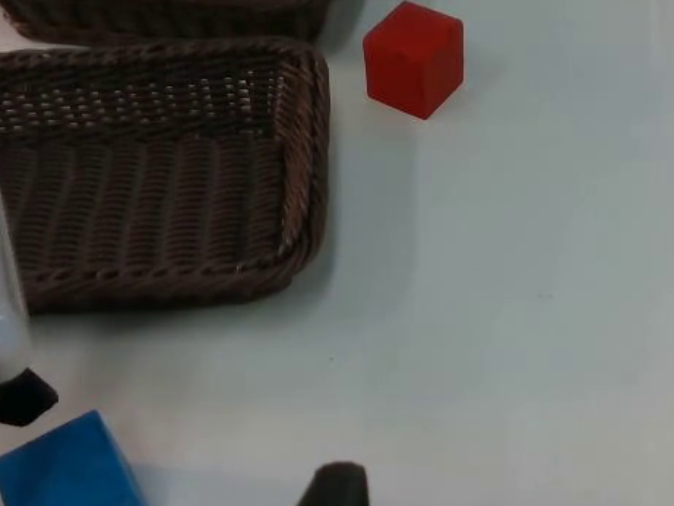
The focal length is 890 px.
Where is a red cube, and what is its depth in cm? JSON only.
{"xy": [413, 57], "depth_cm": 55.9}
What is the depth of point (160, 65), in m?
0.549
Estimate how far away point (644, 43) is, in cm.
63.6
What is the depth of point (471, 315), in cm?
48.5
